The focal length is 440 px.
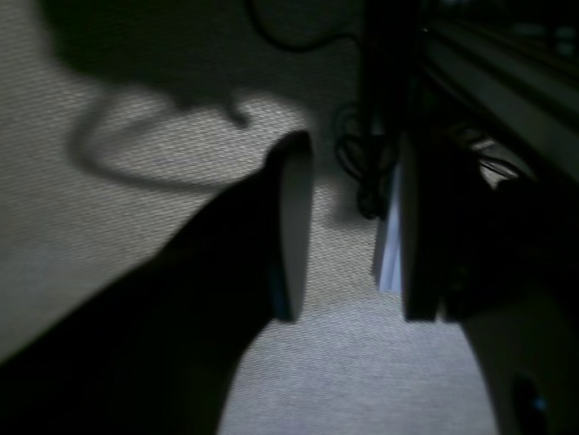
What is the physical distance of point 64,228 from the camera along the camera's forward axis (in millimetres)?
636

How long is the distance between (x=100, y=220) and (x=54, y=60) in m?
0.200

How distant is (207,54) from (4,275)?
1.391 ft

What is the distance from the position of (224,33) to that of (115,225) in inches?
11.43

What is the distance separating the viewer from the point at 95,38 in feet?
1.688

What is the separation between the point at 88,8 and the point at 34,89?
116mm

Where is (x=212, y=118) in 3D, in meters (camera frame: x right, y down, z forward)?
(-0.087, -0.117, 0.545)

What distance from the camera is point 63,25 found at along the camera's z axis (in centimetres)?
51.1

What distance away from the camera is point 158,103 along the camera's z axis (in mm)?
543

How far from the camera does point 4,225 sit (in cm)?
64.1

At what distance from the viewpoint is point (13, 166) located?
23.57 inches

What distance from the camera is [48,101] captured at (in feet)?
1.821

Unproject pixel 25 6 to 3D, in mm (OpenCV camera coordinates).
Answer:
(-271, -222, 505)

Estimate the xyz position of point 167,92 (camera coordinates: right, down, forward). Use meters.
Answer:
(-0.136, -0.144, 0.535)

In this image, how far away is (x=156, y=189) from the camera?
23.46 inches

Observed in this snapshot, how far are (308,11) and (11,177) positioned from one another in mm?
416

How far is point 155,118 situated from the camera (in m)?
0.552
